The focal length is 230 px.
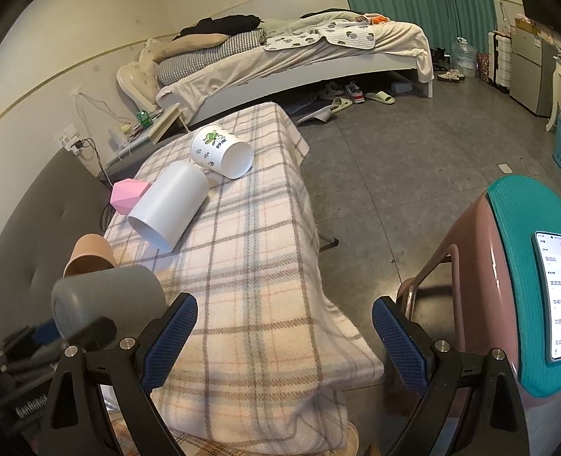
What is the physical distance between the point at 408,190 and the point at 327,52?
1005 millimetres

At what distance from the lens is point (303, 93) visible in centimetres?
158.9

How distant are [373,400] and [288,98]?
190.6 cm

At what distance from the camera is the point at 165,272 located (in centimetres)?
24.3

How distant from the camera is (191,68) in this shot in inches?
50.23

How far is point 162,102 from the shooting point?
51.30 inches

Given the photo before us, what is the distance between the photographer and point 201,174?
271mm

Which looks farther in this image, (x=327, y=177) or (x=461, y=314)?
(x=327, y=177)

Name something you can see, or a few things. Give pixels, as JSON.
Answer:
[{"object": "teal seat", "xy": [516, 280]}, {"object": "phone", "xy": [557, 295]}, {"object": "grey cup", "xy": [108, 298]}]

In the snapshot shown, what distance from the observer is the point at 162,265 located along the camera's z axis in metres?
0.25

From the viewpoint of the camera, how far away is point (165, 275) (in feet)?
0.79

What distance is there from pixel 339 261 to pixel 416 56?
58.21 inches

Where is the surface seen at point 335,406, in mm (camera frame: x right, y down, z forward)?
(75, 252, 243)

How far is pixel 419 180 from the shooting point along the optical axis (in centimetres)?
84.2

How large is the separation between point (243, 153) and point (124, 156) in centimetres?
114.7

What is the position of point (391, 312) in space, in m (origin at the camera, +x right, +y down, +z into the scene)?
(0.049, 0.038, 0.088)

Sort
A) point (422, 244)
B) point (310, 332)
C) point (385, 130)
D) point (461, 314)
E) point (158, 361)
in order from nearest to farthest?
point (158, 361), point (310, 332), point (461, 314), point (422, 244), point (385, 130)

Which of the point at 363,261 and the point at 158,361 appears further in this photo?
the point at 363,261
